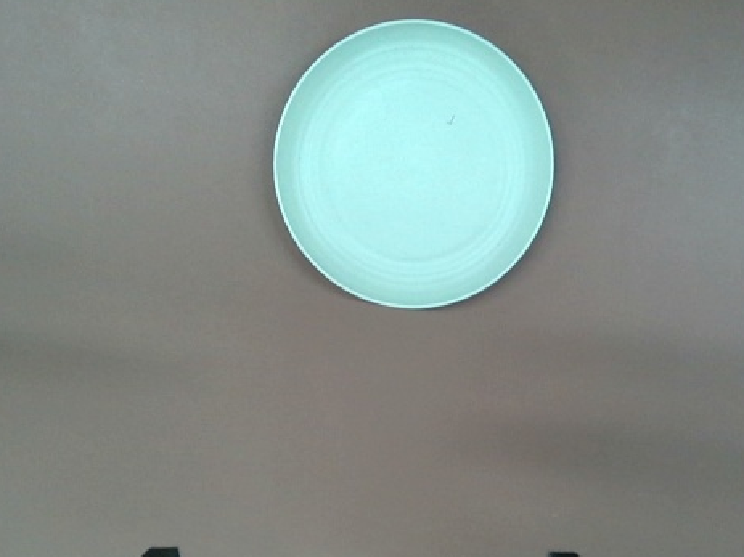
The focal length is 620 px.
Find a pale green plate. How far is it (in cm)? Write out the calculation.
Position in the image: (413, 161)
Edges: (313, 63), (514, 264)
Apparent size = sqrt((514 - 313)^2 + (264 - 63)^2) = 284 px
Real size: about 22.9 cm
Depth = focal length * real size / apparent size = 620 * 22.9 / 284 = 50.0 cm
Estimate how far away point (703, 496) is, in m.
0.60
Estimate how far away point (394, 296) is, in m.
0.54
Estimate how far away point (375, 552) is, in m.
0.62
